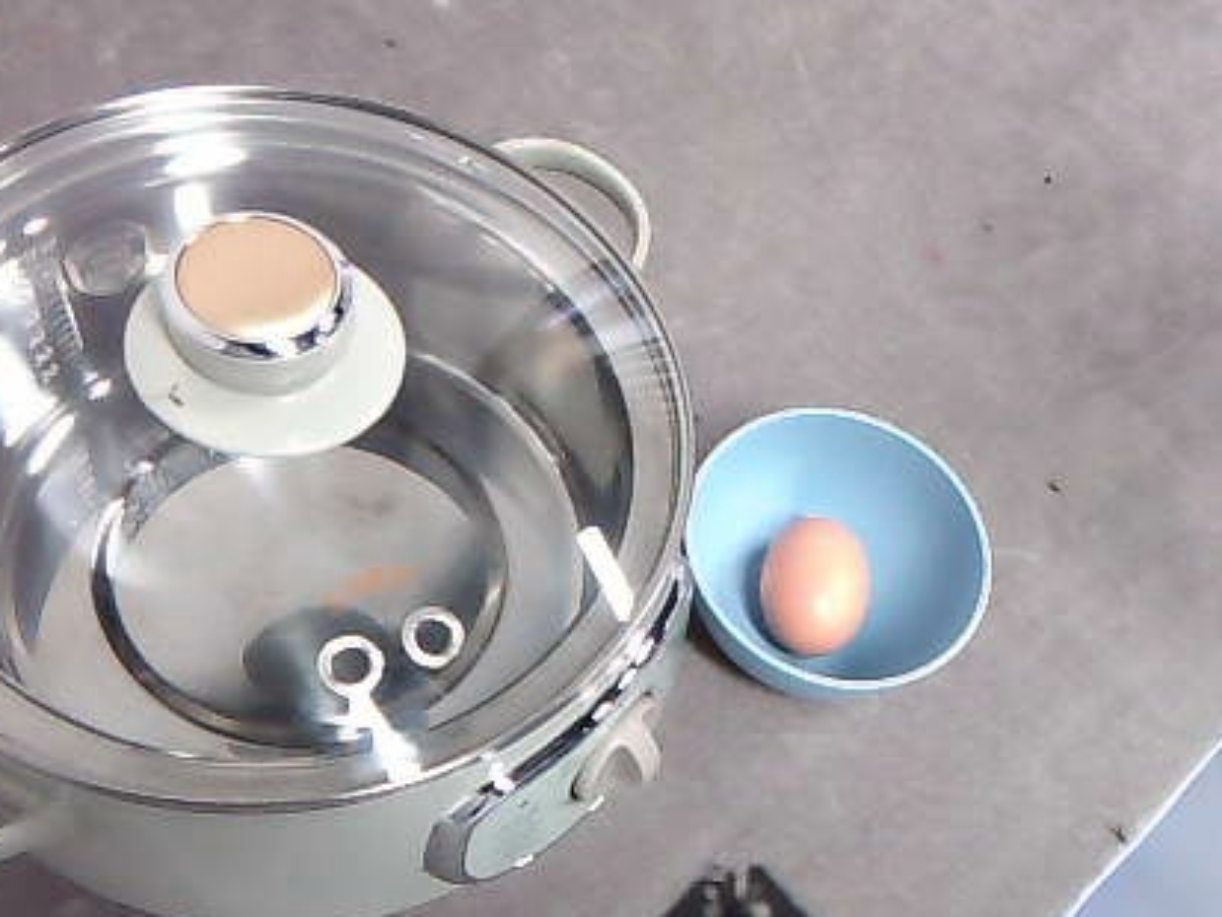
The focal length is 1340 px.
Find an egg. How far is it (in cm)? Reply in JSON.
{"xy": [815, 581], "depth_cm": 51.8}
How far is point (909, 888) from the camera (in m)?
0.51
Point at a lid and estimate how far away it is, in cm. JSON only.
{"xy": [244, 424], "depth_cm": 35.3}
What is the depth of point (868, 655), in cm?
52.2
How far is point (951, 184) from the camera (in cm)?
66.8
